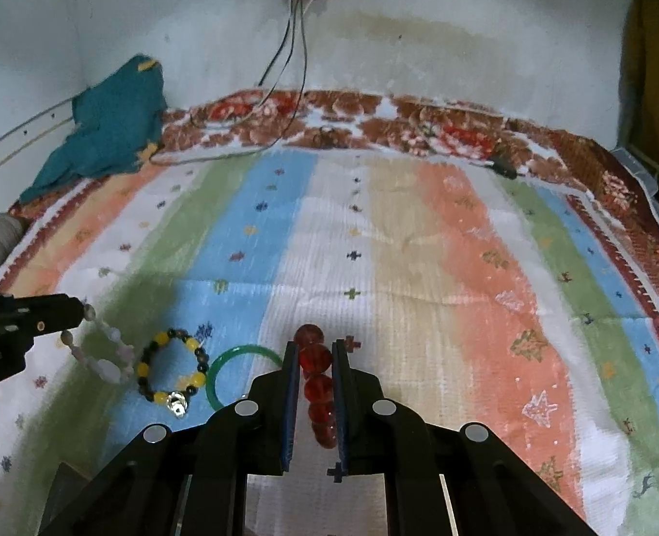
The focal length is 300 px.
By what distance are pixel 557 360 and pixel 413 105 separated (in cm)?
74.5

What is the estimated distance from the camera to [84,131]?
0.582 meters

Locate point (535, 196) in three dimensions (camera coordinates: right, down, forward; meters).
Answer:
(0.445, -0.158, 0.519)

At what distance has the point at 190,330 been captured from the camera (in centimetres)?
27.2

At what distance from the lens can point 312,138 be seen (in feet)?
2.192

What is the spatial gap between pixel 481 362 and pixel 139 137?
0.908 m

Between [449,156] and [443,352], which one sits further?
[449,156]

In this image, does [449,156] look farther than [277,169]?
Yes

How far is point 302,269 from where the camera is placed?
0.334 metres

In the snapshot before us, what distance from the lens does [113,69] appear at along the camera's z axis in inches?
28.20

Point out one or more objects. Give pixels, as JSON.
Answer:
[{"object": "red bead bracelet", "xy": [319, 381]}]

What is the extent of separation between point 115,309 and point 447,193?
0.531 meters

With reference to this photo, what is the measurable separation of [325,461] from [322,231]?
11.00 inches

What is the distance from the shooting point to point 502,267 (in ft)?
1.128

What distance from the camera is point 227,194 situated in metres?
0.472

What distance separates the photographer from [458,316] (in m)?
0.284

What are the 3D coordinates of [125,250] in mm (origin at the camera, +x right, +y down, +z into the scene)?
(-298, -29, 363)

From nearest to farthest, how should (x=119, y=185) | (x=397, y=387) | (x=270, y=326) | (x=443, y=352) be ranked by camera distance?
(x=397, y=387) < (x=443, y=352) < (x=270, y=326) < (x=119, y=185)
